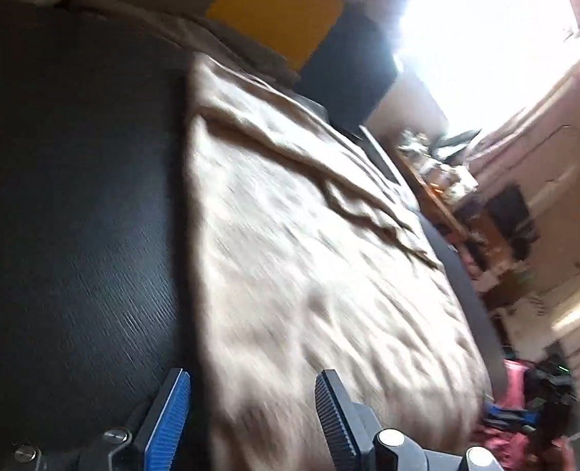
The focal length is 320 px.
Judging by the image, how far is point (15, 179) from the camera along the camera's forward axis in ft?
0.46

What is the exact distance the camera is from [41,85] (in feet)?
0.66

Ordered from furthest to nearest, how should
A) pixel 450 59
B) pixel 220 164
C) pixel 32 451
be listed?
pixel 450 59
pixel 220 164
pixel 32 451

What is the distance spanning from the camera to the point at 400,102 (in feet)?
5.11

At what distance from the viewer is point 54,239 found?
140mm

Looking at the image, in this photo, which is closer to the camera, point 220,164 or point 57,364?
point 57,364

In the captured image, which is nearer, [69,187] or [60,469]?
[60,469]

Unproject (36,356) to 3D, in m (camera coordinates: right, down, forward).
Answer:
(-0.109, 0.048, 0.097)

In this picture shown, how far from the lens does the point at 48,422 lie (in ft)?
0.27

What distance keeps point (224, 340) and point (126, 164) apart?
0.539ft

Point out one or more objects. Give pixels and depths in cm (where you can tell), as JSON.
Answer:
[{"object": "cream knit sweater", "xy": [311, 267]}, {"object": "bright window", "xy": [480, 21]}, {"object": "yellow panel", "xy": [275, 21], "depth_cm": 89.6}]

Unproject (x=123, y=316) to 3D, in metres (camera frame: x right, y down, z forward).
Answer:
(-0.085, 0.039, 0.141)

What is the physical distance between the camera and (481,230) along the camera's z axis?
2214 mm

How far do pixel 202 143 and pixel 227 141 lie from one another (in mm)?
31

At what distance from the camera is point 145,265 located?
0.17 metres

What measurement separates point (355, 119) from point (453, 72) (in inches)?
35.23

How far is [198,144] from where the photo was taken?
8.77 inches

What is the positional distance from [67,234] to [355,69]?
1.24m
